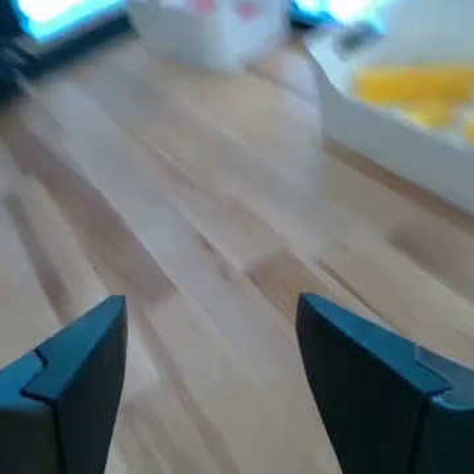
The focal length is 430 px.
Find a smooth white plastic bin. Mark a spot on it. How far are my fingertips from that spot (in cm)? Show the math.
Where the fingertips would meet: pixel (218, 310), depth ≈ 10.9 cm
Smooth white plastic bin: pixel (216, 38), depth ≈ 47.5 cm
Ahead = object depth − fingertip depth = 47.5 − 10.9 = 36.6 cm
Right of the fingertips ≈ 3.3 cm
Down from the fingertips ≈ -24.0 cm
Total distance = √(ahead² + right² + down²) = √(36.6² + 3.3² + (-24.0)²) = 43.9 cm
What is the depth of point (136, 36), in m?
0.65
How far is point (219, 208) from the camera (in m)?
0.37
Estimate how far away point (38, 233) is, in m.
0.40
